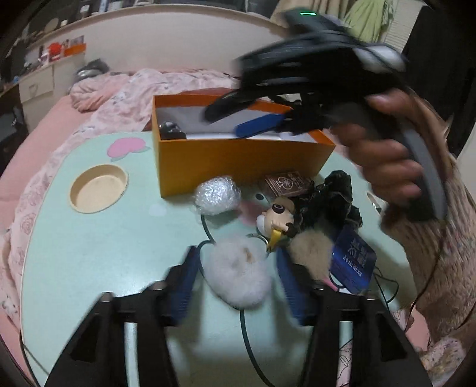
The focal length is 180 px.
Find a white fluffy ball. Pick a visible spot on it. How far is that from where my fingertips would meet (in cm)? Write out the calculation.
Where the fingertips would meet: at (236, 250), depth ≈ 13.1 cm
White fluffy ball: at (235, 270), depth ≈ 12.1 cm
Forward = object depth - fingertip depth = 12.1 - 13.1 = -1.0 cm
Right of the fingertips ≈ -0.1 cm
Down from the fingertips ≈ 1.2 cm
Distance = √(forward² + right² + down²) = √((-1.0)² + (-0.1)² + 1.2²) = 1.6 cm
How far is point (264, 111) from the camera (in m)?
0.28
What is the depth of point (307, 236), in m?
0.15
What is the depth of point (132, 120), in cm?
50.2
